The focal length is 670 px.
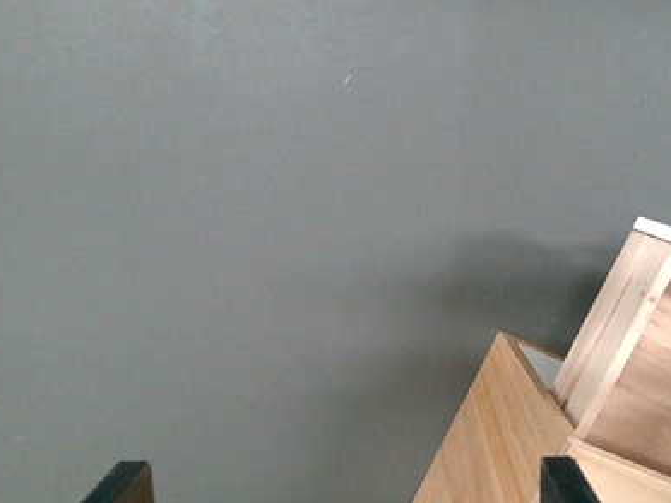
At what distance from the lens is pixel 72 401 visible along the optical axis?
24.21 inches

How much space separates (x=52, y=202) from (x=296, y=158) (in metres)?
0.209

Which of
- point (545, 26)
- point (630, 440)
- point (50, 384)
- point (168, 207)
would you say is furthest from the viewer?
point (50, 384)

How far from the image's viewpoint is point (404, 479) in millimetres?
619

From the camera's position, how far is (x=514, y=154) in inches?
21.66

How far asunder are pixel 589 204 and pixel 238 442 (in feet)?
1.248

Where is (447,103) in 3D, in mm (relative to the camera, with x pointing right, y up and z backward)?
(93, 122, -543)

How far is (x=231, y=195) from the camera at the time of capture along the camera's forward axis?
0.568 meters

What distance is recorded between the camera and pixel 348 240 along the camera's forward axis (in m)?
0.572

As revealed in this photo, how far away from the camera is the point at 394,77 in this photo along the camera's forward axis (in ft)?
1.775

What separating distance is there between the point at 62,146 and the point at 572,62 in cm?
42.6

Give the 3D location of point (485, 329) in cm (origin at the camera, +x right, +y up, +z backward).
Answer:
(13.4, -7.0, -58.4)

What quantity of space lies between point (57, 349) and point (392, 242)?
31.1cm

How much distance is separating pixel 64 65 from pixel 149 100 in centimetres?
7.2

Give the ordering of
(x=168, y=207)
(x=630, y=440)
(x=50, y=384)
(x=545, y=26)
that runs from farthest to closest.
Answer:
(x=50, y=384), (x=168, y=207), (x=545, y=26), (x=630, y=440)

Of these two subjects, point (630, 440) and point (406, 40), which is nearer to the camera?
point (630, 440)

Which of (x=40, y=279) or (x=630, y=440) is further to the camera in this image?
(x=40, y=279)

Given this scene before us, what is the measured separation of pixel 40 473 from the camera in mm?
632

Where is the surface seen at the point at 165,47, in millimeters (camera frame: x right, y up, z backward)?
(-136, 164, -545)

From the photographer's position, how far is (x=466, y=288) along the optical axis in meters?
0.577

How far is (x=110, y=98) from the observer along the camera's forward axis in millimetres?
555

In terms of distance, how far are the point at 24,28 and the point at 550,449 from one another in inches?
19.88
